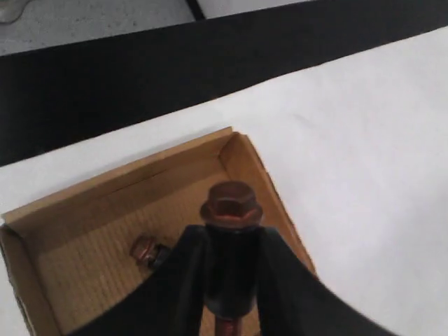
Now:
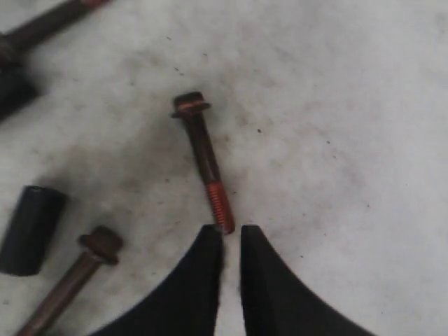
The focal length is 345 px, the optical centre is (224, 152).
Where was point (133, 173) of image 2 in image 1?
out of view
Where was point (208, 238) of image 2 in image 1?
on the gripper
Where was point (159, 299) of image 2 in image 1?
on the gripper
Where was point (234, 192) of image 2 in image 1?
out of view
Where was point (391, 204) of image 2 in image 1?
out of view
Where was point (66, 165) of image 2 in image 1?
out of view
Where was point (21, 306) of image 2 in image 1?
out of view
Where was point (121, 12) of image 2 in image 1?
out of view
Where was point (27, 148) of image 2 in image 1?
out of view
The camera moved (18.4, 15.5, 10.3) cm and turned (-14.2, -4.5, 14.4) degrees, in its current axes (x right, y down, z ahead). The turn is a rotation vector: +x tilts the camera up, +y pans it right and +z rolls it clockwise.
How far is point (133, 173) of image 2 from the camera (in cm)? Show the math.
In image 1: out of view, so can't triangulate
Estimated depth ≈ 17.0 cm
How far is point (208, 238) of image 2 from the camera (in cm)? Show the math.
In image 1: it moves with the camera, so can't triangulate
Estimated depth ≈ 10.3 cm
